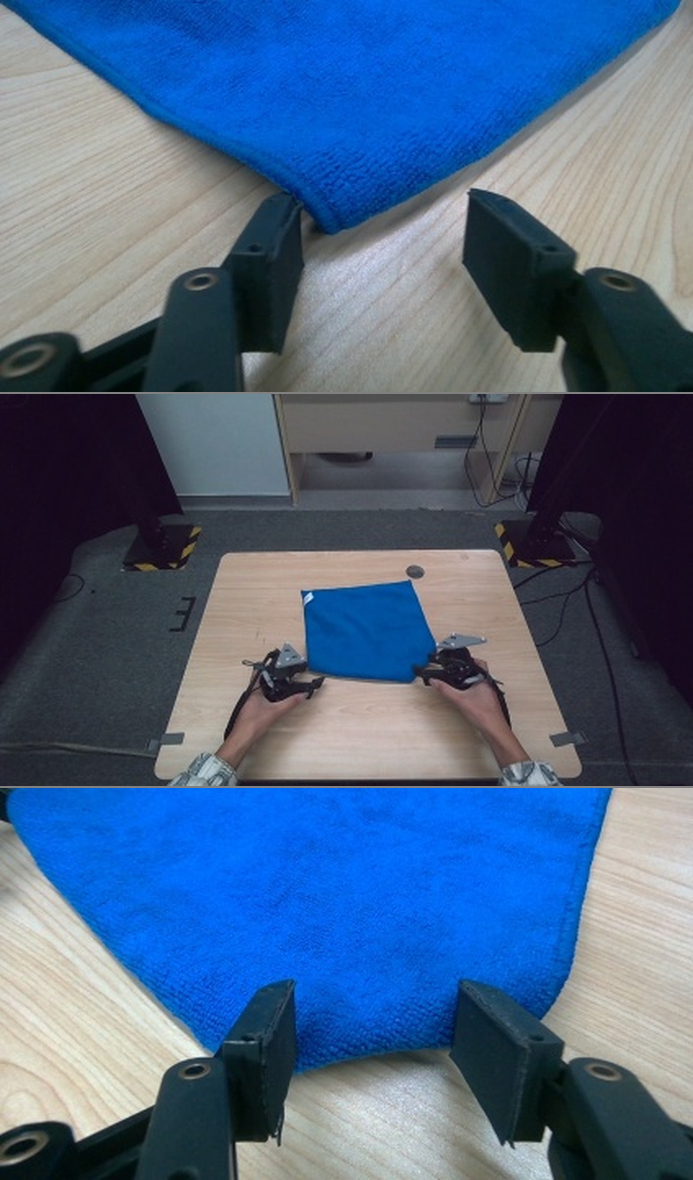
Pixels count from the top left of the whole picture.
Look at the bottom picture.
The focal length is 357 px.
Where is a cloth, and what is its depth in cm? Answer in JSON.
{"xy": [326, 894], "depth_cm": 15.3}
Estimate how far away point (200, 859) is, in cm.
17.7
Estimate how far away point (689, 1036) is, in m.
0.11
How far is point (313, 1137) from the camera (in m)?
0.11
